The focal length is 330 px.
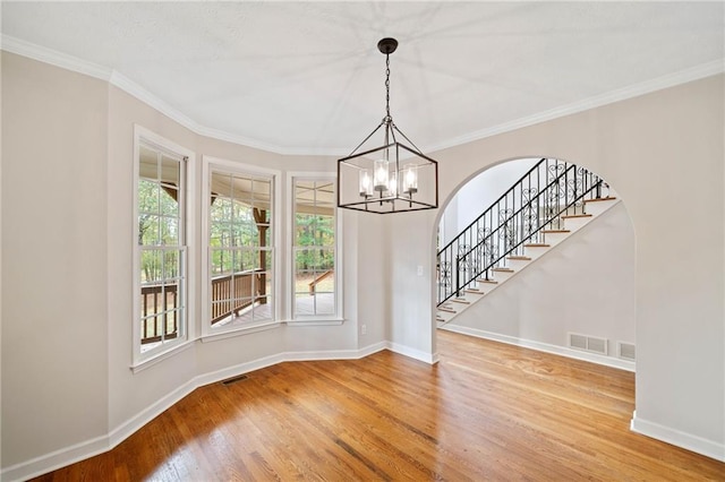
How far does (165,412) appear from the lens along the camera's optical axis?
2.94 meters

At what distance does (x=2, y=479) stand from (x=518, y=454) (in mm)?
3397

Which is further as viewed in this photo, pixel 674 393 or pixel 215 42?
pixel 674 393

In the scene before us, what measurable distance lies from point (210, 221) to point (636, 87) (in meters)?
4.11

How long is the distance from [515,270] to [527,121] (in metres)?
2.50

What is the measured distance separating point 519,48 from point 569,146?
134cm

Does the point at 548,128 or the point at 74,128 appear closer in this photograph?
the point at 74,128

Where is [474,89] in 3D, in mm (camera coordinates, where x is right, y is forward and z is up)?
(930, 2709, 1260)

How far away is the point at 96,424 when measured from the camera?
2.37 meters

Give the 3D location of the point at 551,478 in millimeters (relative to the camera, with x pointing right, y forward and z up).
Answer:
(1217, 2098, -1532)

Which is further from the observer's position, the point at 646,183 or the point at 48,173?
the point at 646,183

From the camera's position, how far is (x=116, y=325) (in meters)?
2.50

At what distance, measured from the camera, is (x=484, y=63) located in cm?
232

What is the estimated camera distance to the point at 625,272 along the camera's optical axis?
3.97 meters

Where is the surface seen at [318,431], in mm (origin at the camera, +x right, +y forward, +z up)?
(-352, 2623, -1540)

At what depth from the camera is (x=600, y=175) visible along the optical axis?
9.41 feet

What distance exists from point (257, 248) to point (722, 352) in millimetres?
4234

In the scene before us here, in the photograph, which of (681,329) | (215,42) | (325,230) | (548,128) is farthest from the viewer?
(325,230)

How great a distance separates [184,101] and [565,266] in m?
4.95

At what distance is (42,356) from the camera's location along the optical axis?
2.16 meters

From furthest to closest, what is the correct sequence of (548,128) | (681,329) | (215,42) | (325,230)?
(325,230) > (548,128) > (681,329) > (215,42)

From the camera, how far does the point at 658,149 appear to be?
2566 mm

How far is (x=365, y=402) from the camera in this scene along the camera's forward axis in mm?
3125
